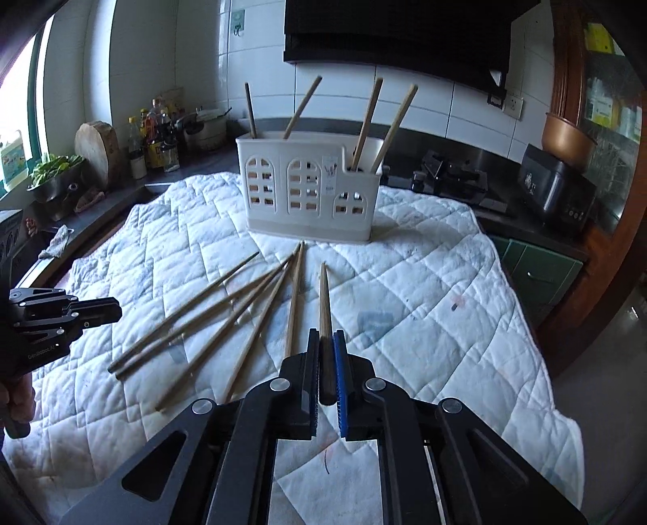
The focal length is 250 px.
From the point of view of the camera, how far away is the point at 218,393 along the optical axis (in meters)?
0.181

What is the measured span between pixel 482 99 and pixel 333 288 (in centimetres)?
107.6

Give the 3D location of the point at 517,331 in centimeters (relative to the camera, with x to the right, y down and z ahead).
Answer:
(24.4, 7.1, 23.5)

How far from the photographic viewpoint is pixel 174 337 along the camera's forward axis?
8.54 inches

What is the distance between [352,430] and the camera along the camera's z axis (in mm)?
65

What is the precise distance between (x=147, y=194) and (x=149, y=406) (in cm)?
77.7

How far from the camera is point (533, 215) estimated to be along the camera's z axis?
606mm

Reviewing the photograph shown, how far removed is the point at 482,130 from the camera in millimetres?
775

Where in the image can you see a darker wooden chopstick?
(323, 299)

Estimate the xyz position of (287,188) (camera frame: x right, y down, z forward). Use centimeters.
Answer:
(-4.6, -11.4, 31.3)

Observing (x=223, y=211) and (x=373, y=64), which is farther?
(x=373, y=64)

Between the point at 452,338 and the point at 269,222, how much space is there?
0.939 feet

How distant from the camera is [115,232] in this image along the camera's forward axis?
391mm

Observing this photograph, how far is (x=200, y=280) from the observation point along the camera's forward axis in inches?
11.11

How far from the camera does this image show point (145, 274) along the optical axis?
0.937 ft

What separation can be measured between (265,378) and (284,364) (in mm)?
121

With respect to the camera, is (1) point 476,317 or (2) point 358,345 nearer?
(2) point 358,345
